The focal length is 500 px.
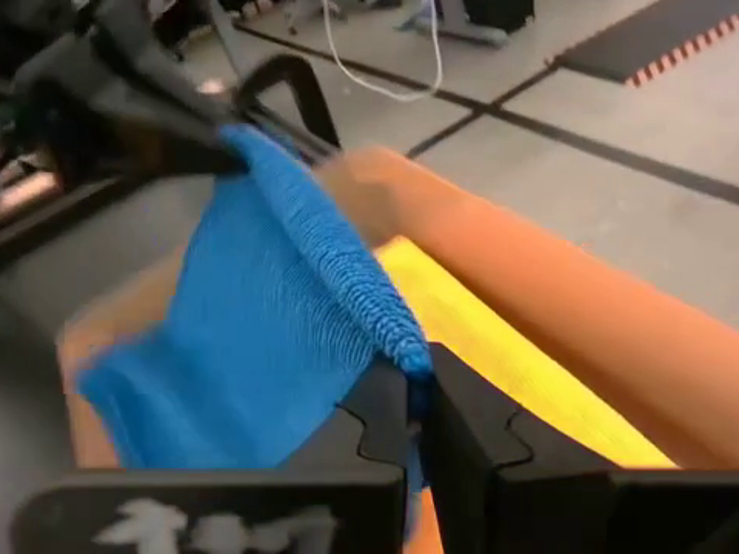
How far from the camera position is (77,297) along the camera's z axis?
32.6cm

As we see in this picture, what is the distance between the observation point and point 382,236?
26.6cm

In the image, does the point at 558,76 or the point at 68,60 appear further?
the point at 558,76

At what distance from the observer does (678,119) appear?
1562 millimetres

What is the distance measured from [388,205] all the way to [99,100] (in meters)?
0.138

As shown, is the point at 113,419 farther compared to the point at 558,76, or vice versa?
the point at 558,76

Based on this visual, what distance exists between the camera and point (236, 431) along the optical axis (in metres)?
0.173

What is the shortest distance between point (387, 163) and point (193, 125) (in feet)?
0.319

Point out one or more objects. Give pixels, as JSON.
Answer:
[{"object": "yellow towel", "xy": [514, 370]}]

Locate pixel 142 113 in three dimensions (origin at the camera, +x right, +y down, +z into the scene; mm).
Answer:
(-90, -65, 196)

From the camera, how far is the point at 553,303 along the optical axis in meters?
0.193

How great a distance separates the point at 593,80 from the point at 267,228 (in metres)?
1.984

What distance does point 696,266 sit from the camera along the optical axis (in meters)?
1.153

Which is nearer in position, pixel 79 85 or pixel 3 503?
pixel 79 85

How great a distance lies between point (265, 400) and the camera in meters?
0.164

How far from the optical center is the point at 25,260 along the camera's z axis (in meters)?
0.373

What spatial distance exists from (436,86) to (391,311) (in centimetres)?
211.7

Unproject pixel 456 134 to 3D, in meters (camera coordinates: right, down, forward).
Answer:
(0.308, -0.504, 1.771)
